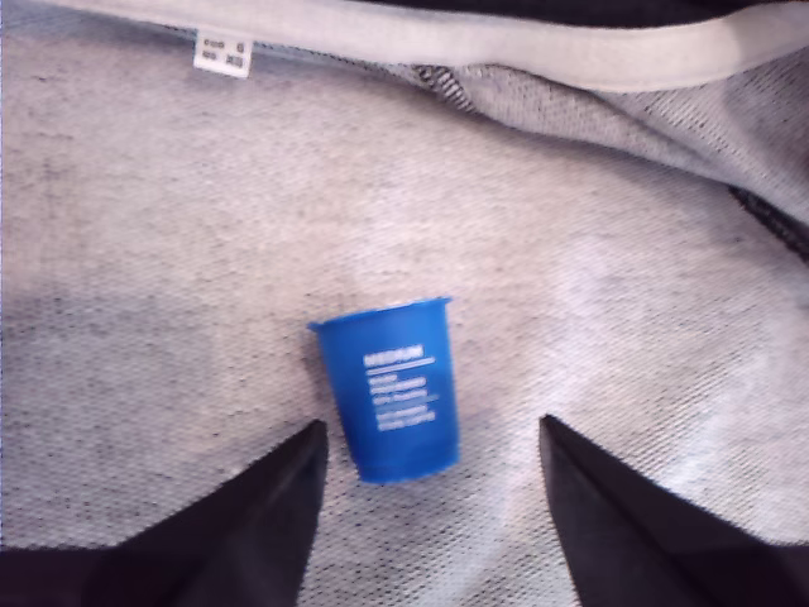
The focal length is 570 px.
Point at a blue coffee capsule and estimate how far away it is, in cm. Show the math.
Location: (388, 391)
Edges: (379, 310), (410, 478)
Size in pixels = √((410 − 379)² + (478 − 310)²) = 171 px
Real size ≈ 3.7 cm
Distance = focal length × real size / size in pixels = 570 × 3.7 / 171 = 12.3 cm
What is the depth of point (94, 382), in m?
0.13
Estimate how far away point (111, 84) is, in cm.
14.4
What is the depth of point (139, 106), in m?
0.14
